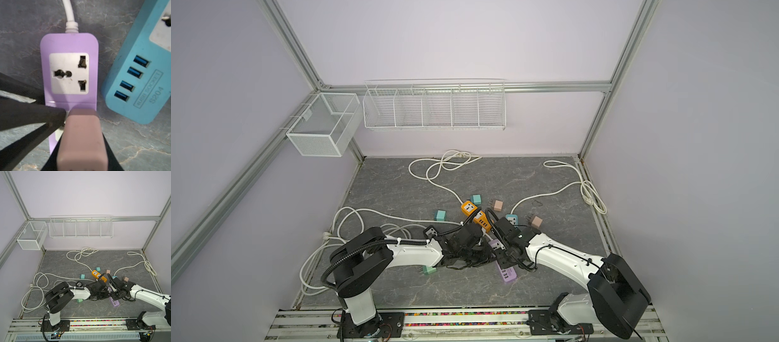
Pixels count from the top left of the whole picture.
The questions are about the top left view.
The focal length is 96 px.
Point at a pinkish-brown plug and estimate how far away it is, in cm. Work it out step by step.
Pixel: (82, 136)
Endpoints: (61, 139), (103, 139)
Size in the image = 103 - 61 = 42 px
True size ≈ 2.6 cm
Depth = focal length × true size / size in the image = 96 × 2.6 / 42 = 5.9 cm
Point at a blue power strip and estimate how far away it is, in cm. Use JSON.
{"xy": [150, 74], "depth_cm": 7.9}
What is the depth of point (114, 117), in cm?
12.3
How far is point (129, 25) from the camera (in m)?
0.099
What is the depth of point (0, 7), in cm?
10.4
